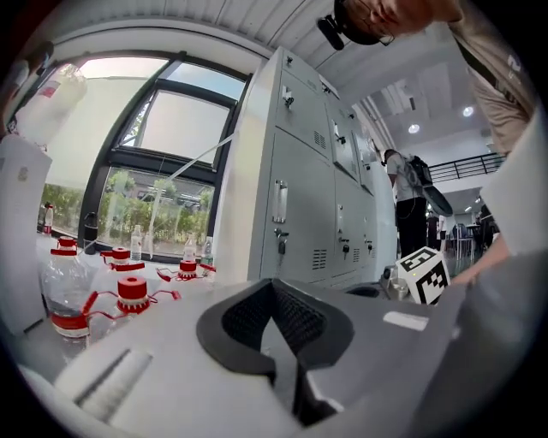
What distance separates the surface at (304,267) from the camera? Answer: About 34.3 cm
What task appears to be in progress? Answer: Possibly handling objects with a gripper.
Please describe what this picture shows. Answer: A wide-angle view over a dark gripper shows grey metal lockers, clear plastic bottles with red caps near a window, a cube with a black-and-white marker pattern, and people in a bright indoor space.
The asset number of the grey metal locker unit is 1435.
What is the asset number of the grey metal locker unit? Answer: The asset number of the grey metal locker unit is 1435.
Depth comparison between the surface at (359,160) and the surface at (277,270): which is farther? Answer: The surface at (359,160)
How much distance separates the camera from the lockers at (307,198)? Answer: About 37.3 cm
Looking at this photo, what's the depth of the surface at (371,261)? Answer: About 65.9 cm
